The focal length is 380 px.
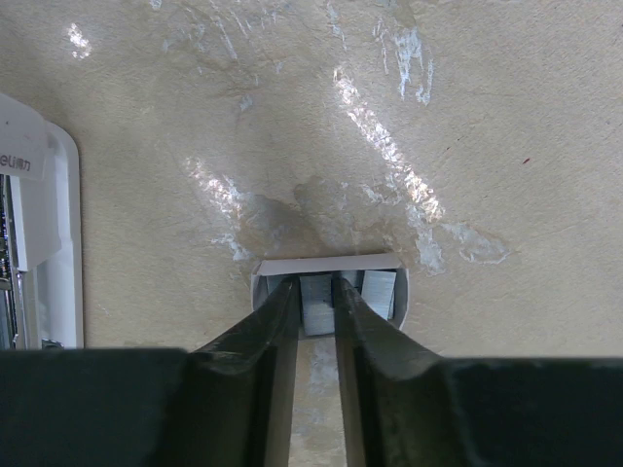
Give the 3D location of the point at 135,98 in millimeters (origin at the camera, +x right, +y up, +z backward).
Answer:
(-62, 47, -127)

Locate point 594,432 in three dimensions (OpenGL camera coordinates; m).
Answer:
(0.022, -0.015, -0.030)

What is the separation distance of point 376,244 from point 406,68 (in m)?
0.065

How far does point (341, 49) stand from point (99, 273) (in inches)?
4.88

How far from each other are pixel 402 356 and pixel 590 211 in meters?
0.129

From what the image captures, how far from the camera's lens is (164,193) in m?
0.140

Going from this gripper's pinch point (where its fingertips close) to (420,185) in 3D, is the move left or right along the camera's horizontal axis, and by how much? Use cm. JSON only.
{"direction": "right", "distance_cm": 4.0}

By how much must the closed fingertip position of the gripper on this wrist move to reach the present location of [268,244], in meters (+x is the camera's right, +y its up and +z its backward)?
(-0.019, 0.016, -0.001)

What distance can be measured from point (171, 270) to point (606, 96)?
17.6 cm

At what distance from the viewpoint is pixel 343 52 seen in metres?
0.126

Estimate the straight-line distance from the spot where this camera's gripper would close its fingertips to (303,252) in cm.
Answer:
1.4

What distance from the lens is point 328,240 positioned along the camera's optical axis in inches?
5.97

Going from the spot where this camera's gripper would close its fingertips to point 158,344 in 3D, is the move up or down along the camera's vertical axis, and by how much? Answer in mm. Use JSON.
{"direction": "down", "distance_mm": 28}

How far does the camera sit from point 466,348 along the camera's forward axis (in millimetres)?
177

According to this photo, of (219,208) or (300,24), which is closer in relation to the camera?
(300,24)

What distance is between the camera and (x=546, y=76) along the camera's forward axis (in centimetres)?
13.4

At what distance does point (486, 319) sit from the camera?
171 mm

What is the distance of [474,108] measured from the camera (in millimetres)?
136

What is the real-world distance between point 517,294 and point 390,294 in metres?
0.062

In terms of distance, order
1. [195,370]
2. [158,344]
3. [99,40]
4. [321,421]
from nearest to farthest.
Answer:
[195,370] < [99,40] < [158,344] < [321,421]

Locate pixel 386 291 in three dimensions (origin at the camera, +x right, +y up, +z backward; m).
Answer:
(0.026, -0.020, -0.148)

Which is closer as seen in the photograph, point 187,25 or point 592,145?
point 187,25

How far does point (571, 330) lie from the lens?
0.580ft

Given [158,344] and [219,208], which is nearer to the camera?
[219,208]

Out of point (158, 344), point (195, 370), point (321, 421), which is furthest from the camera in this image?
point (321, 421)

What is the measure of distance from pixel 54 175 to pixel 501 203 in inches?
6.34

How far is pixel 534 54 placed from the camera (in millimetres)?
131
